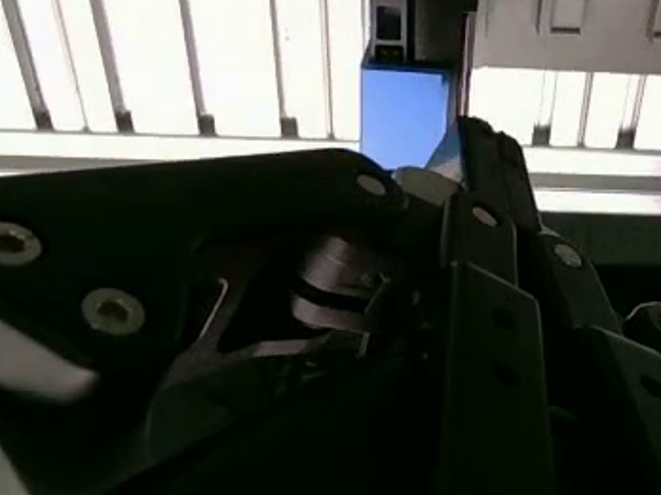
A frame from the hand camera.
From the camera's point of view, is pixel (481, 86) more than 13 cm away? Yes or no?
yes

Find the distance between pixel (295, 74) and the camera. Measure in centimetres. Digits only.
34.6

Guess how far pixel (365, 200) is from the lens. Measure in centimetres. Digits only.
11.0

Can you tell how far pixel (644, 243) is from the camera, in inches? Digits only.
51.3

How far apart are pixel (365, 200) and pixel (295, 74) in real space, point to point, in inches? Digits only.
9.7

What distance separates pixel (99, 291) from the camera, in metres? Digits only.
0.079

